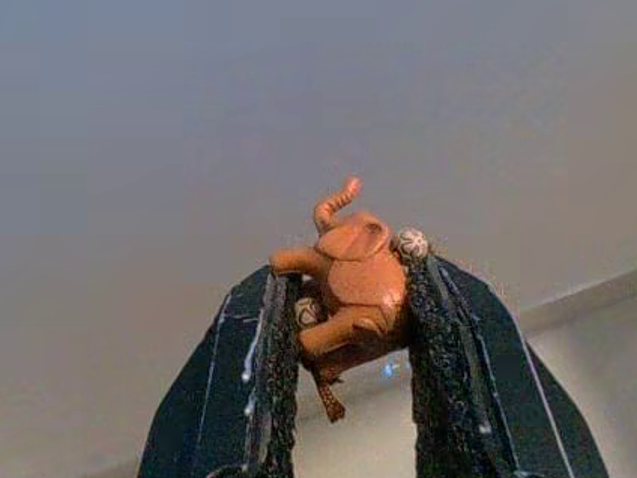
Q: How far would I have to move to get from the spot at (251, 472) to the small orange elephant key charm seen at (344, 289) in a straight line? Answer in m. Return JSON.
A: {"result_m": 0.040}
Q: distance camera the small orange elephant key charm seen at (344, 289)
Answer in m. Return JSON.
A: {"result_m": 0.102}
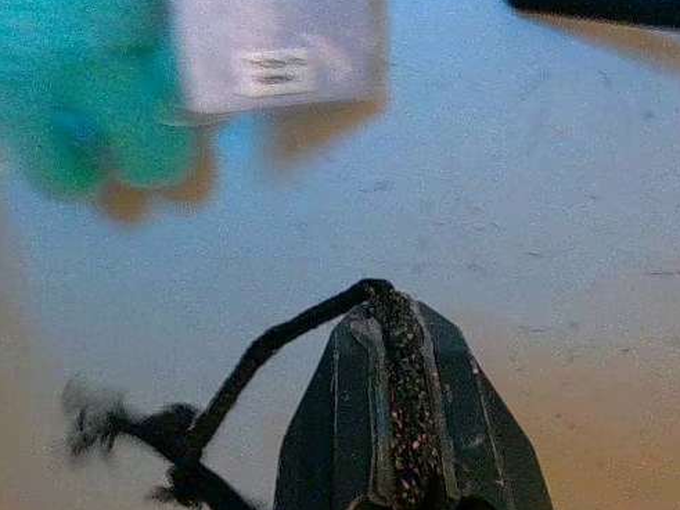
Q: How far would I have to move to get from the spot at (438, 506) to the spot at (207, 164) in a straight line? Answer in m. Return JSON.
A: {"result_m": 0.158}
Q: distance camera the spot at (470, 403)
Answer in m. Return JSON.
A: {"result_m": 0.075}
